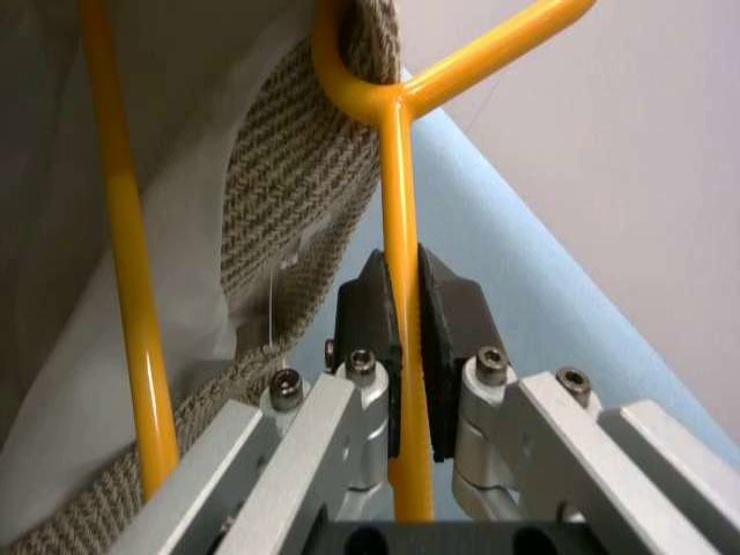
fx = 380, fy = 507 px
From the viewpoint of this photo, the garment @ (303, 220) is 17 cm away.
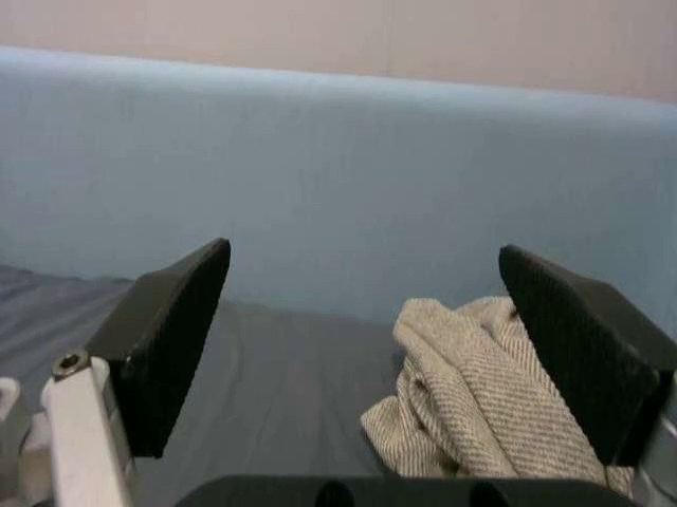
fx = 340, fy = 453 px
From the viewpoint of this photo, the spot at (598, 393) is 8 cm away.
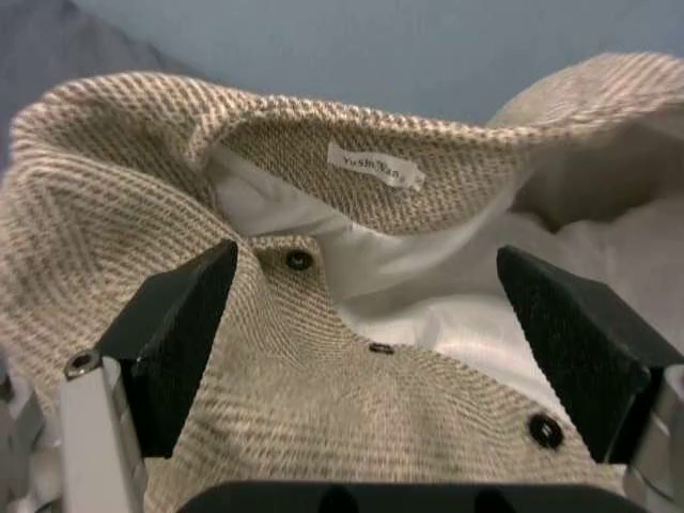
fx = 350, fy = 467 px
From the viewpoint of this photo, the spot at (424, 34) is 46 cm away.
